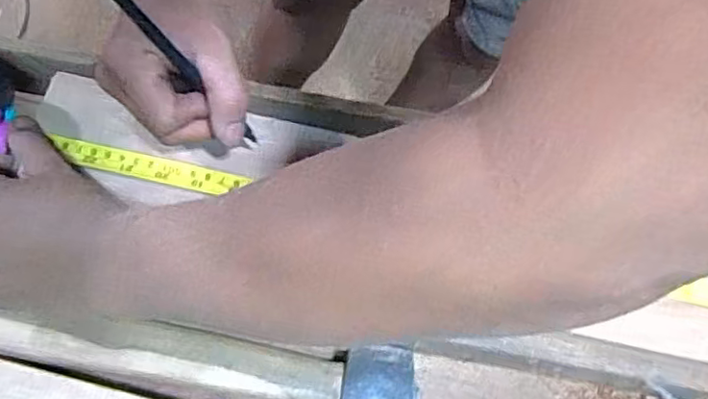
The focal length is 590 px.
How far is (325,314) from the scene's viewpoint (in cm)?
19.3

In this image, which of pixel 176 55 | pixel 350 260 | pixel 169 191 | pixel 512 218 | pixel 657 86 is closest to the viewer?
pixel 657 86

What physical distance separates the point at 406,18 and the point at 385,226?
1182mm

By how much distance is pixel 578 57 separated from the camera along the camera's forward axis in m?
0.135

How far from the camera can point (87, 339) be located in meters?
0.403

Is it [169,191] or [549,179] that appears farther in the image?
[169,191]

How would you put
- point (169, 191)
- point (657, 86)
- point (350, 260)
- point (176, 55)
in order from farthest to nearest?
point (169, 191)
point (176, 55)
point (350, 260)
point (657, 86)

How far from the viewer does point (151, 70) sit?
0.332 meters

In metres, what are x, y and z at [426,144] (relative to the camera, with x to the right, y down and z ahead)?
(0.019, -0.015, 0.169)

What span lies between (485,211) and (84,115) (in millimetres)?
335

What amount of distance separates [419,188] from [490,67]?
0.717 m

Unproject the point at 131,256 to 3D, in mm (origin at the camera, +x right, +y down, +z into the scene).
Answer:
(-108, 28, 275)

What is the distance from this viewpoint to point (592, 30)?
13.2 cm

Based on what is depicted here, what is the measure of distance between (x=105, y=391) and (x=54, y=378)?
35mm

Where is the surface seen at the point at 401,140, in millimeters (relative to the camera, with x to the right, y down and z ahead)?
(13, -17, 180)

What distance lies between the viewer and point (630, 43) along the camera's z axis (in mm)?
126

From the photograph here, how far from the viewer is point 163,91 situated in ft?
1.096

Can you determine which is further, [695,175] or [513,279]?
[513,279]

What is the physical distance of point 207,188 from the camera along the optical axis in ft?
1.290

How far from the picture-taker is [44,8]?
47.07 inches

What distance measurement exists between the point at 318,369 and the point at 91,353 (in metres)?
0.164

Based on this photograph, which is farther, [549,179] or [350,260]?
[350,260]
